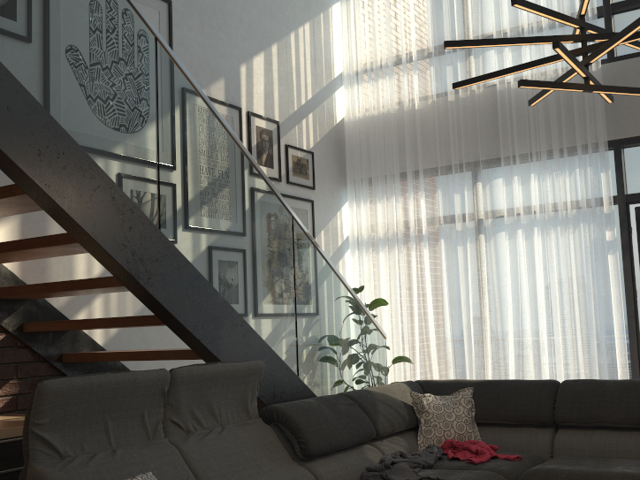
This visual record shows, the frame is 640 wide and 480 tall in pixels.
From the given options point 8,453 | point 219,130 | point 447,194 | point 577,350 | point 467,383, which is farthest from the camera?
point 447,194

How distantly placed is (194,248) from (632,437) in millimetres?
2494

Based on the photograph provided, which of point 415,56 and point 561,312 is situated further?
point 415,56

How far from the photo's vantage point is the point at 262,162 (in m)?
6.18

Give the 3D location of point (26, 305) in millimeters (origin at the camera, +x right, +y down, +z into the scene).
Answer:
(-1574, 351, 4234)

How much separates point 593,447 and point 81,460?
2706mm

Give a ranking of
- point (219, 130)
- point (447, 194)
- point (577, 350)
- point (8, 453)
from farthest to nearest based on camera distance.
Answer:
point (447, 194) > point (577, 350) > point (219, 130) > point (8, 453)

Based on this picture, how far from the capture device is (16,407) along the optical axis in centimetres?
415

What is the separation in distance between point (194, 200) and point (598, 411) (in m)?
2.44

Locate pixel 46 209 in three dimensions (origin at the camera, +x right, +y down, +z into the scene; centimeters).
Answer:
(-105, -12, 305)

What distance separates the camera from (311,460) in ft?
12.1

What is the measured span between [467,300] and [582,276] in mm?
929

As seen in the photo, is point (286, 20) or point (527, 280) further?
point (286, 20)

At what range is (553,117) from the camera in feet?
20.2

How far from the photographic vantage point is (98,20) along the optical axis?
10.9 ft

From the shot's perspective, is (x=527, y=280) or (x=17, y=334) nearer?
(x=17, y=334)

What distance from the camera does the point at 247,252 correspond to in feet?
13.2

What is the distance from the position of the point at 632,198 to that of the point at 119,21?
4234 millimetres

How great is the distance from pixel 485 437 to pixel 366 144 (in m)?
3.29

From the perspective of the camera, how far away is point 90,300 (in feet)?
15.2

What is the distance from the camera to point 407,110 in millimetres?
6817

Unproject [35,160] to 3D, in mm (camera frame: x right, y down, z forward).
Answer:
(-1054, -295, 2934)

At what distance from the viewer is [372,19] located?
280 inches
